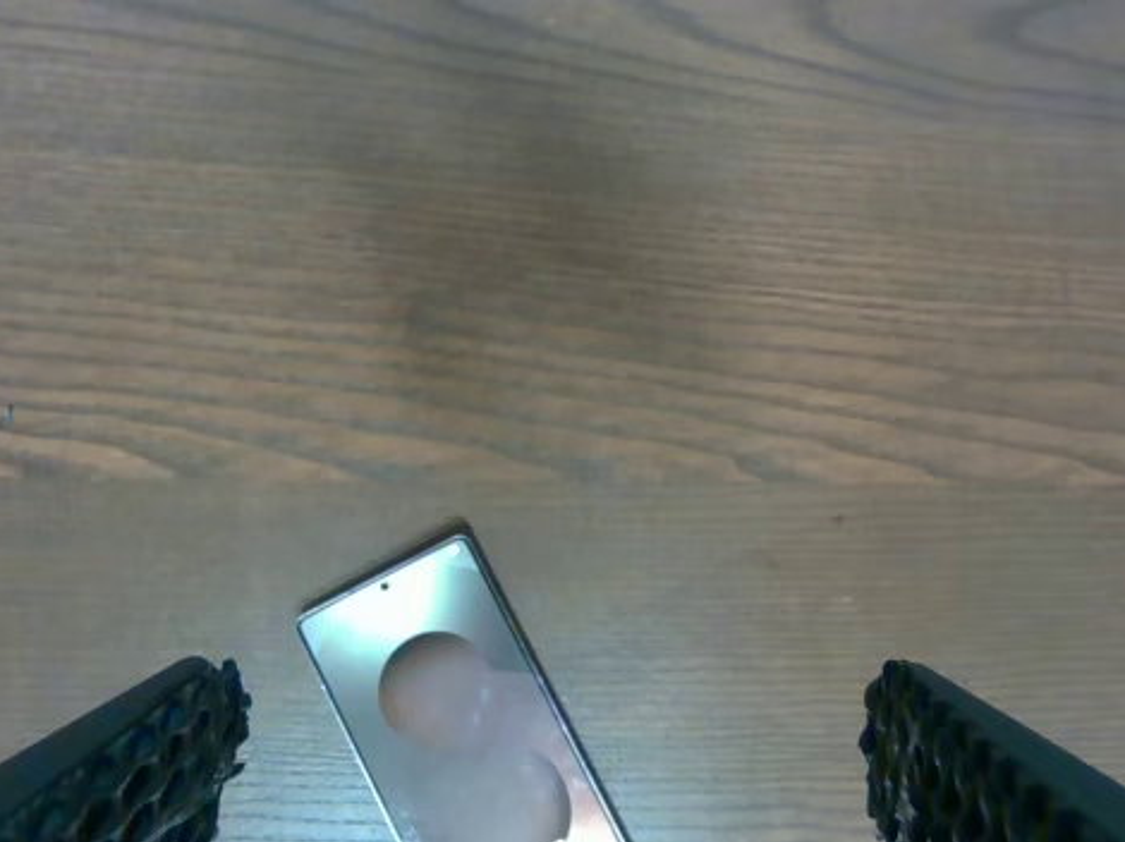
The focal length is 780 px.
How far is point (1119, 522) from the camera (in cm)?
37.3
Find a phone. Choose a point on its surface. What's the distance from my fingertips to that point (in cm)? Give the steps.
Where the fingertips would meet: pixel (549, 706), depth: about 9.5 cm
Phone: pixel (467, 752), depth: about 31.4 cm
Ahead = object depth - fingertip depth = 31.4 - 9.5 = 21.9 cm
Right of the fingertips: about -3.5 cm
Down from the fingertips: about 9.6 cm
Straight-line distance = sqrt(ahead^2 + right^2 + down^2) = sqrt(21.9^2 + (-3.5)^2 + 9.6^2) = 24.2 cm
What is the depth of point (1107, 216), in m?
0.40
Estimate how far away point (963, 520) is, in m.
0.36
